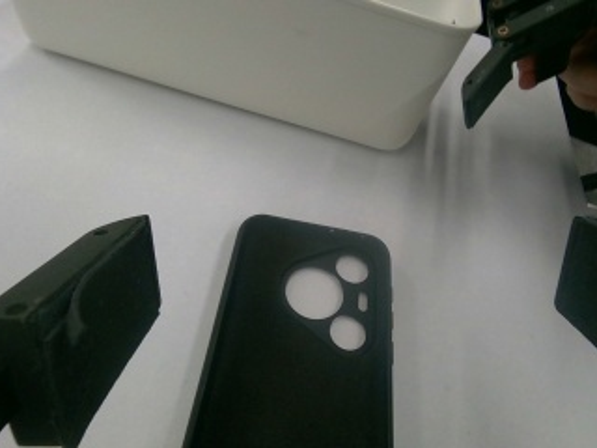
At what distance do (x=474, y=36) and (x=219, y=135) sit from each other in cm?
30.3

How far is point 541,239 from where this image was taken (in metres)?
0.252

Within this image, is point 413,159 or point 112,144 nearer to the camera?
point 112,144

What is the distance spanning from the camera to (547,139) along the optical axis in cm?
31.9

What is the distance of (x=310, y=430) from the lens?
0.161 m

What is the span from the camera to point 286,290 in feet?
0.650

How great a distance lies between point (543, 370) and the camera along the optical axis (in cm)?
19.8

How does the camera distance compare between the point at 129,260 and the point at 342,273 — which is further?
the point at 342,273

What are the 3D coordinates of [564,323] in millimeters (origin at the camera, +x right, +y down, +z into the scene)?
(147, 55, 217)

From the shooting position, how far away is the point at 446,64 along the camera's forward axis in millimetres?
214

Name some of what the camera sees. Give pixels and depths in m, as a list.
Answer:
- flat phone case (299, 344): 0.181 m

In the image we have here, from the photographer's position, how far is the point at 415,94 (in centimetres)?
22.9

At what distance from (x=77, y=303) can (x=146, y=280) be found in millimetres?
22

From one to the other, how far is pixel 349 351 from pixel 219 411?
0.061m

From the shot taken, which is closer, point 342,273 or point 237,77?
point 342,273

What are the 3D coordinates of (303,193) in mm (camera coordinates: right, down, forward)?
(3, -18, 238)

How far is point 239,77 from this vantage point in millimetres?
249

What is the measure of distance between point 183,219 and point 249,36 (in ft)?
0.352
